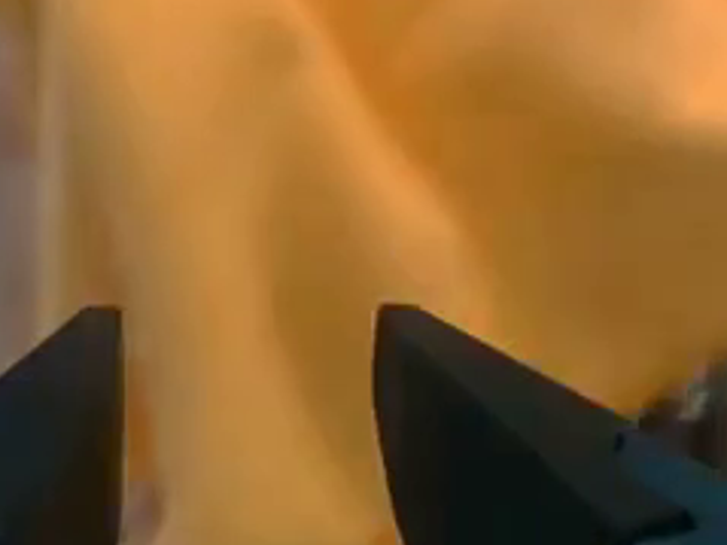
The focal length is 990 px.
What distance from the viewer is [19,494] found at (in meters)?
0.063

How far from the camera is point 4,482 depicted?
0.064 metres

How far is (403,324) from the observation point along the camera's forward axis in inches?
4.09

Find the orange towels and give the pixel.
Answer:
[400,56]

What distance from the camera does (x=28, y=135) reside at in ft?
0.909
